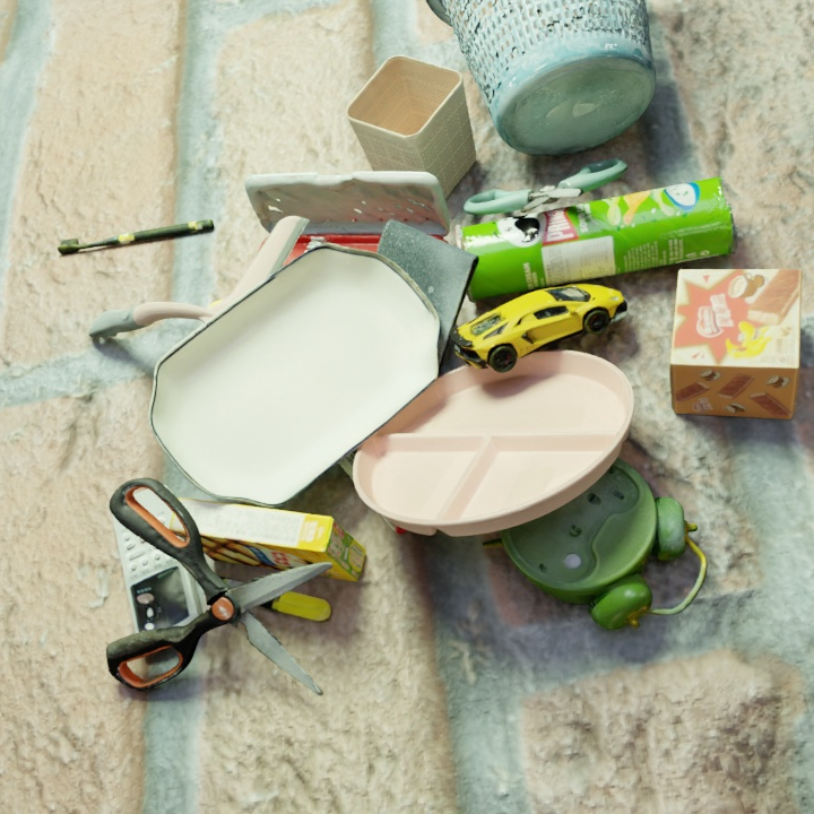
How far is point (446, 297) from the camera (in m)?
0.923
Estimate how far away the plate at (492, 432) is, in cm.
82.3
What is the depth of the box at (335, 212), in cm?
98.7
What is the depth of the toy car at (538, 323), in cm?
89.4
